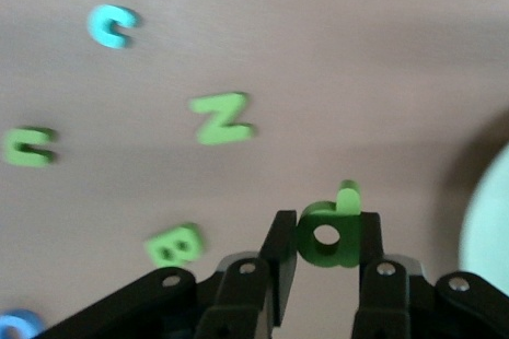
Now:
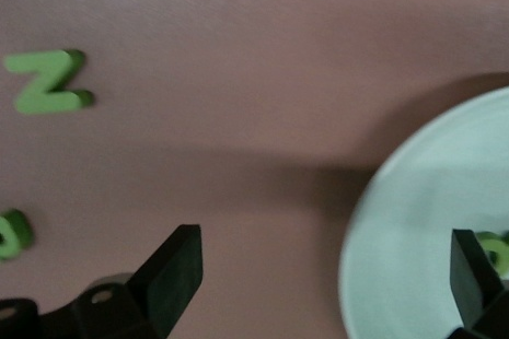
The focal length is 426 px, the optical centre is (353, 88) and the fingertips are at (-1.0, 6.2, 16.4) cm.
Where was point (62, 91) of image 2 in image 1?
[234, 124]
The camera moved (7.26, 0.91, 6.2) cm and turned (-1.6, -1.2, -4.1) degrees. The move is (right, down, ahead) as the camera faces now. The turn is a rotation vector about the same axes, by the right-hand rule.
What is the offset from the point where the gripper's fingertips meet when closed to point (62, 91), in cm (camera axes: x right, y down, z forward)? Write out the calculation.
Match in image 1: (234, 124)
Lens distortion: small
With the camera's turn undone = (234, 124) rotated by (1.6, 1.2, 4.1) degrees = (242, 104)
Disparity in x = 242 − 62 = 180 px
Pixels from centre = 242 − 353 = -111 px
Depth = (focal length × move right − pixels from centre × move ahead) ÷ disparity = (426 × 7.26 − (-111) × 6.2) ÷ 180 = (3092.76 − (-688.2)) ÷ 180 = 3780.96 ÷ 180 = 21.0 cm
Right of the camera ≈ -14.5 cm
Down from the camera ≈ 0.1 cm
From the fingertips = (right, down, depth) − fingertips = (-14.5, 0.1, 21.0) − (-1.0, 6.2, 16.4) = (-13.5, -6.1, 4.6) cm
Is that point where the fingertips would close? no
